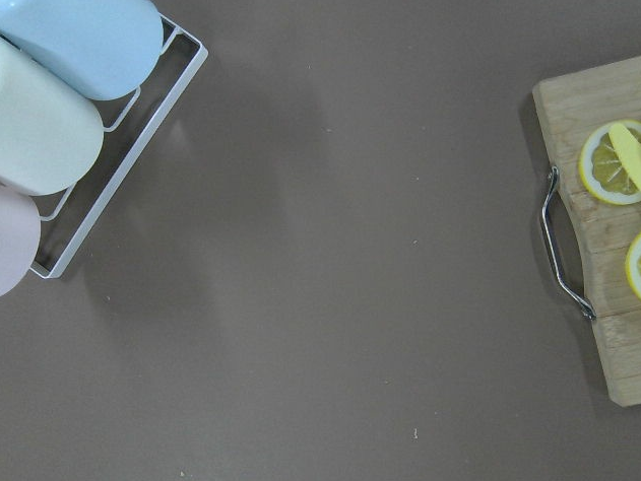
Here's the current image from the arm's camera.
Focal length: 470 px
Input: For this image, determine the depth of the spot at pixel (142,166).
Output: 38 cm
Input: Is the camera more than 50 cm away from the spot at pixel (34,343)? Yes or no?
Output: No
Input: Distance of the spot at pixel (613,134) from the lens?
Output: 33 cm
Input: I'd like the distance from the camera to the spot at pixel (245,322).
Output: 37 cm
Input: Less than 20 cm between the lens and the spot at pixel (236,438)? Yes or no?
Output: No
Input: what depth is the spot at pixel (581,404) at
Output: 35 cm
